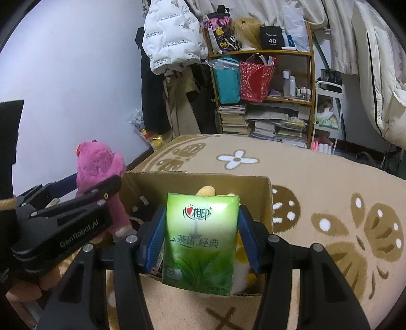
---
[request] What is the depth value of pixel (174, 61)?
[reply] 67.7 centimeters.
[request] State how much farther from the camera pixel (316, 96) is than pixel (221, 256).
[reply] 60.0 centimeters.
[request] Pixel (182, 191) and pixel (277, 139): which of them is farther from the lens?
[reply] Pixel (277, 139).
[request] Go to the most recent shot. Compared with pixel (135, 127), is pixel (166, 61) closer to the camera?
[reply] Yes.
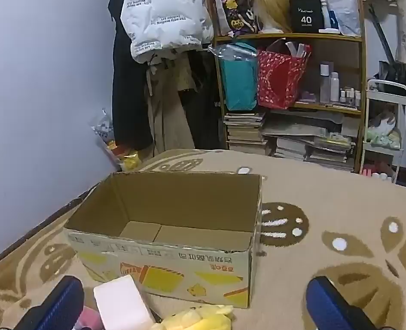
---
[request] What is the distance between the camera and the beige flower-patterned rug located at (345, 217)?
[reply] 42.0 centimeters.
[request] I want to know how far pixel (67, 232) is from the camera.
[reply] 30.6 centimeters.
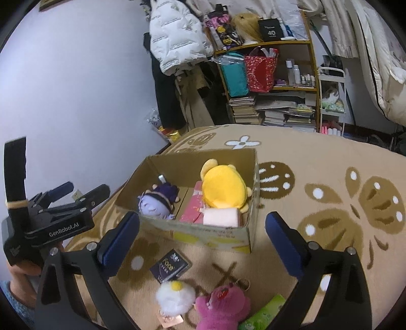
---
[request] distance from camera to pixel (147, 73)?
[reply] 113.7 centimeters.
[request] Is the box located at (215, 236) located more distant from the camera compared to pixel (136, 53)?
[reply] No.
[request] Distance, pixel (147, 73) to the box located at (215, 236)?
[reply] 142.0 centimeters.
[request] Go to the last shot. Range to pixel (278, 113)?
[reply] 100.9 centimeters.
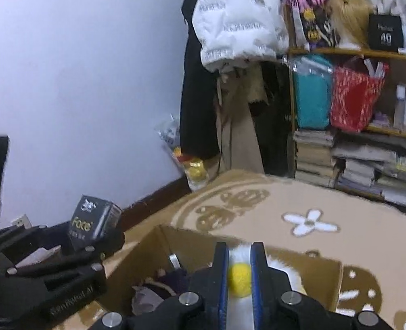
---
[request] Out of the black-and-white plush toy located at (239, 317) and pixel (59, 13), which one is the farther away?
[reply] Pixel (59, 13).
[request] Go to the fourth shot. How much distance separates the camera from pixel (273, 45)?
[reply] 85.3 centimeters.
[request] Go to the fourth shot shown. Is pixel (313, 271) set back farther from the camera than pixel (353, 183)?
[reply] No.
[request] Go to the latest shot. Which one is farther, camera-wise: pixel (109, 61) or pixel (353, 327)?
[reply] Pixel (109, 61).
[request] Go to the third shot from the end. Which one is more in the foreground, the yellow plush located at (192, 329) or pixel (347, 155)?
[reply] The yellow plush located at (192, 329).
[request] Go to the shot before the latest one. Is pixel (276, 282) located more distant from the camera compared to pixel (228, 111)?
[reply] No.
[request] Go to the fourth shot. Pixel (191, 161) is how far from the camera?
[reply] 130.7 centimeters.
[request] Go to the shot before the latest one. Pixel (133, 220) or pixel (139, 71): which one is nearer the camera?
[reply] Pixel (133, 220).
